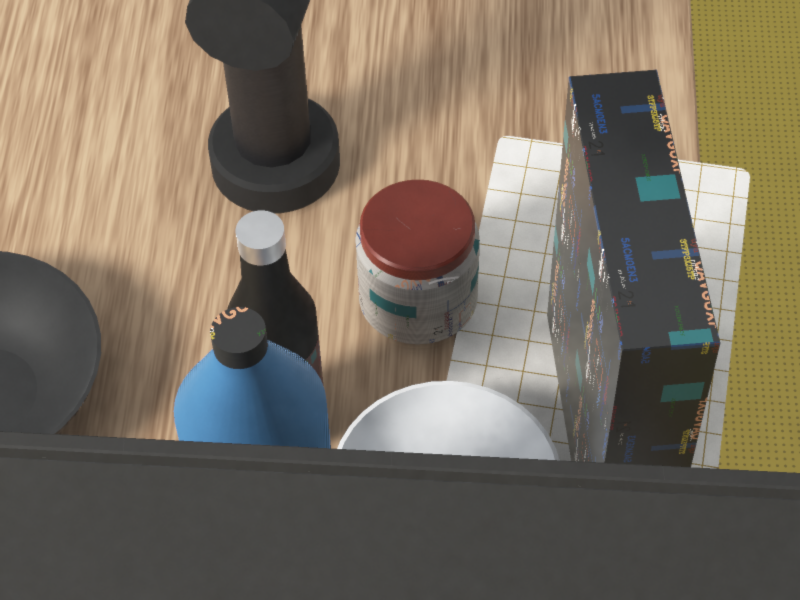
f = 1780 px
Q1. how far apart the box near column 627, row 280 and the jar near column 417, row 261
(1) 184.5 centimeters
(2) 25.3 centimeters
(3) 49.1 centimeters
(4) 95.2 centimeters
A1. (2)

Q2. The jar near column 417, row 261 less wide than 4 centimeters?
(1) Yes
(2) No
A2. (2)

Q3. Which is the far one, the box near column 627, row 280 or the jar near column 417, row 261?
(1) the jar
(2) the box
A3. (1)

